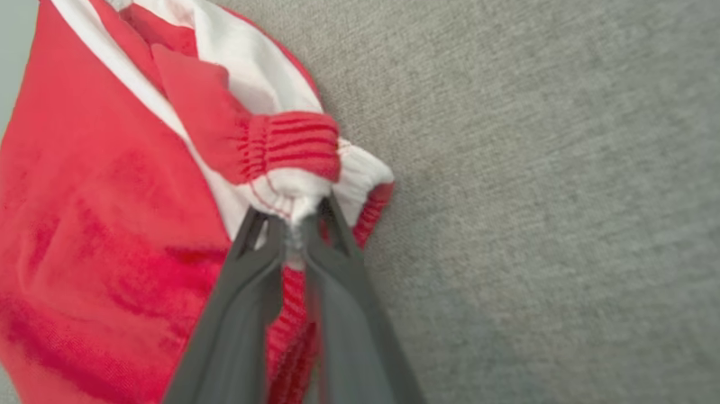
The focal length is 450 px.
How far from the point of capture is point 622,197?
96 mm

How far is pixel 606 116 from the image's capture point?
3.96 inches

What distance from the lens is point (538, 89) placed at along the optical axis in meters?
0.109

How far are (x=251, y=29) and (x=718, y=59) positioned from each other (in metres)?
0.126

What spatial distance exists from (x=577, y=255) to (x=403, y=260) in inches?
1.44

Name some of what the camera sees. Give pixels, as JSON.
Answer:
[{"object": "garment", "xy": [89, 212]}]

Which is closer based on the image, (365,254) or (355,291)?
(355,291)

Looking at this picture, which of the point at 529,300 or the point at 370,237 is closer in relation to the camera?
the point at 529,300

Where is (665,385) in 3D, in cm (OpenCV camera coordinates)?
(5.1, 3.1, 8.7)

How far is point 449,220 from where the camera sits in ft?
0.367

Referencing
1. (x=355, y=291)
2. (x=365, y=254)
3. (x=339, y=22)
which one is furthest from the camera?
(x=339, y=22)

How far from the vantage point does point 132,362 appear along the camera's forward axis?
135 millimetres

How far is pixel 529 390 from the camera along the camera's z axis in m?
0.096

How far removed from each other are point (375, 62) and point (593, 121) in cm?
6.1

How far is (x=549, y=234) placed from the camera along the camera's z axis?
0.101 metres

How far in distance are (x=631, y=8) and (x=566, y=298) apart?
64 mm

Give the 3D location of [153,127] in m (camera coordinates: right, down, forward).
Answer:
(-0.069, -0.025, 0.139)

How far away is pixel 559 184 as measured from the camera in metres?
0.102
